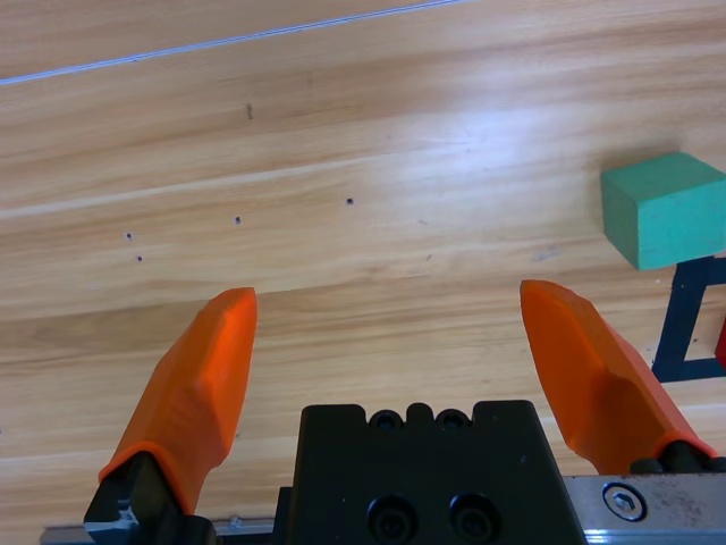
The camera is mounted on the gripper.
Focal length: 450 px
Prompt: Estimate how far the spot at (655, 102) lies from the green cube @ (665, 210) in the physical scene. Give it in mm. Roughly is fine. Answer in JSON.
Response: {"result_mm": 57}

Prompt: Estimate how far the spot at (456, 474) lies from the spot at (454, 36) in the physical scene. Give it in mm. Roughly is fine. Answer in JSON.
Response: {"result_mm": 203}

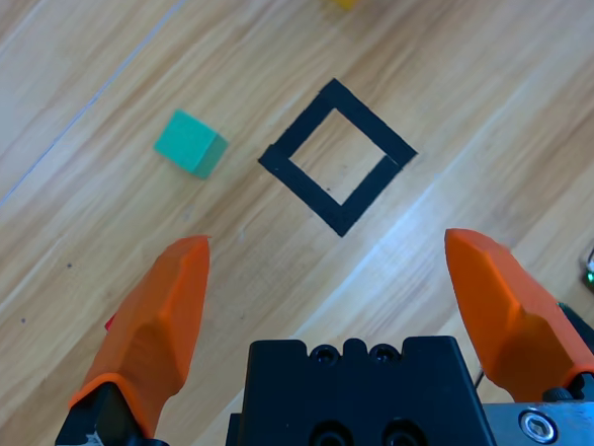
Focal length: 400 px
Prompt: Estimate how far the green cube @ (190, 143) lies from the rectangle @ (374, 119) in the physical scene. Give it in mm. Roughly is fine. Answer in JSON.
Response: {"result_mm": 162}

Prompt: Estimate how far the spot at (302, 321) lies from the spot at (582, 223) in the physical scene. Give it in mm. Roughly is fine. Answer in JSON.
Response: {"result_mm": 263}

